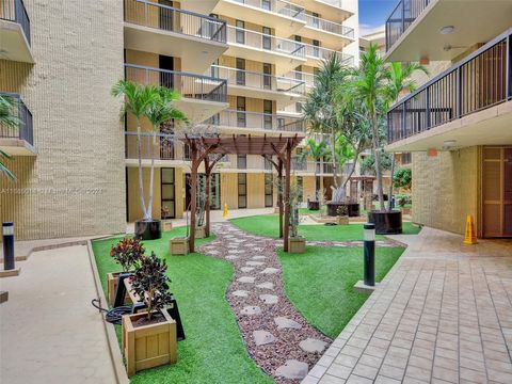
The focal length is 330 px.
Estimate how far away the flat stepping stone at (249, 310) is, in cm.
460.5
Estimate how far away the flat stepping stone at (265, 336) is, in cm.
378.3
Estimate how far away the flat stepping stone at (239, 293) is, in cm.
534.8
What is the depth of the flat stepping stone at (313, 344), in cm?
355.9
